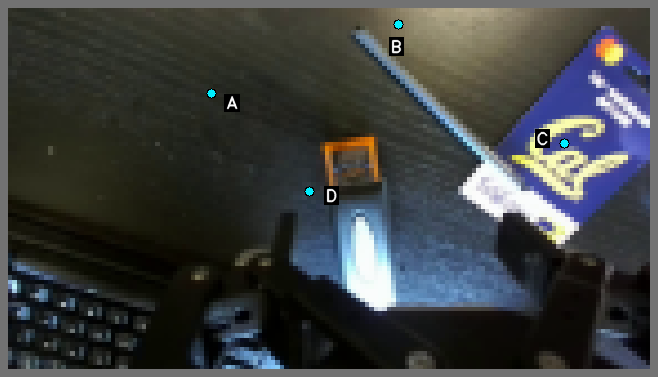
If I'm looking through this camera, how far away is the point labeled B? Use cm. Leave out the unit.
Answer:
23
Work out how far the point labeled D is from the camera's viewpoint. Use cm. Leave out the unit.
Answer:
27
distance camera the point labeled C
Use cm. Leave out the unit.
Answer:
25
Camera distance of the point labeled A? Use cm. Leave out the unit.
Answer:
24
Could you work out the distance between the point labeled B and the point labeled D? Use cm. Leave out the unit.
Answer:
12
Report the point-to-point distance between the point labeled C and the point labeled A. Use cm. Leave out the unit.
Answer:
24
